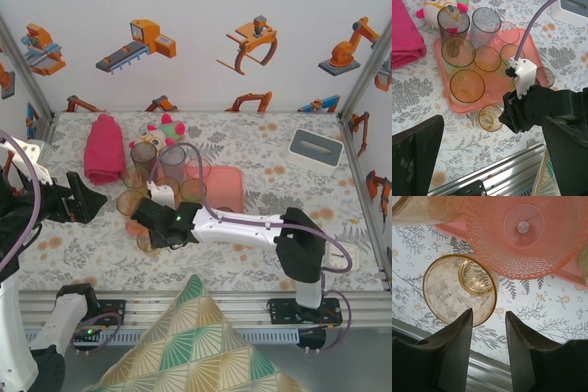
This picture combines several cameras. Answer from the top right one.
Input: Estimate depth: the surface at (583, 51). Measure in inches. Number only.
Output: 28.5
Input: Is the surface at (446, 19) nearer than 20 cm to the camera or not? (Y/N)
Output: N
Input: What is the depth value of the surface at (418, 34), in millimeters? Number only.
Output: 469
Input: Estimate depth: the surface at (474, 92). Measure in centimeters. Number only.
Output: 46.4
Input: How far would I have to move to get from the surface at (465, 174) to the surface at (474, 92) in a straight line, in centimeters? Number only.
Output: 23.5
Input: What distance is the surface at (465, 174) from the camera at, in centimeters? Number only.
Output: 45.5
